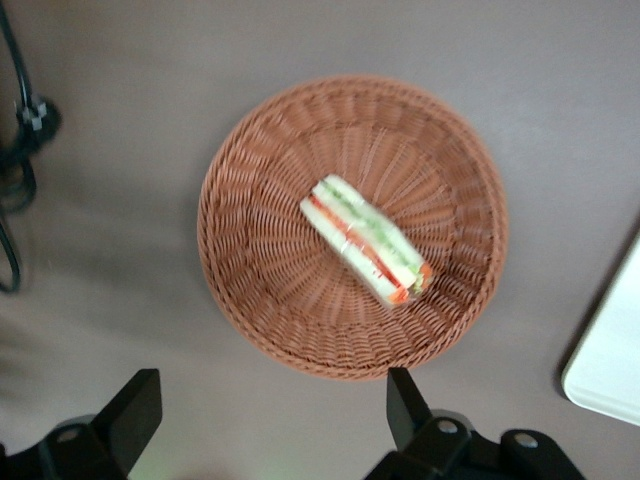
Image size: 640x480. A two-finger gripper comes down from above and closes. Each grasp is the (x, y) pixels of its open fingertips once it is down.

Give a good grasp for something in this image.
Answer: [[360, 302], [425, 233]]

